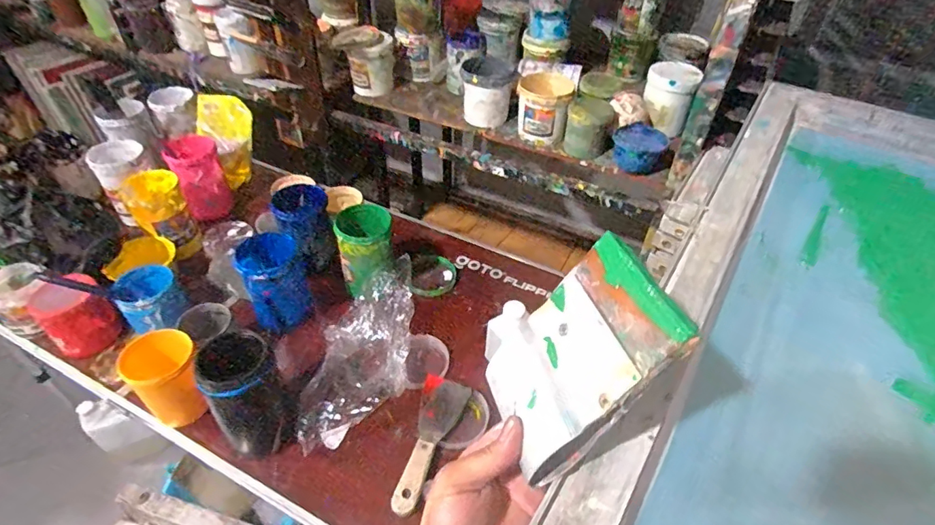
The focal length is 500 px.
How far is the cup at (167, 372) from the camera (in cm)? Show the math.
Edges: (152, 331), (174, 428)
Real size ≈ 13.6 cm
Apparent size = √((174 − 152)² + (428 − 331)²) = 99 px
Distance from the camera = focal length × real size ÷ apparent size = 500 × 13.6 ÷ 99 = 68.7 cm
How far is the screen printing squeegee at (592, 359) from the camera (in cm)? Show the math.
Edges: (519, 465), (691, 318)
Real size ≈ 13.0 cm
Apparent size = √((691 − 519)² + (465 − 318)²) = 226 px
Distance from the camera = focal length × real size ÷ apparent size = 500 × 13.0 ÷ 226 = 28.8 cm
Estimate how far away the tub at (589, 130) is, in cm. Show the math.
Edges: (595, 97), (582, 160)
Real size ≈ 14.4 cm
Apparent size = √((595 − 582)² + (160 − 97)²) = 64 px
Distance from the camera = focal length × real size ÷ apparent size = 500 × 14.4 ÷ 64 = 112.5 cm
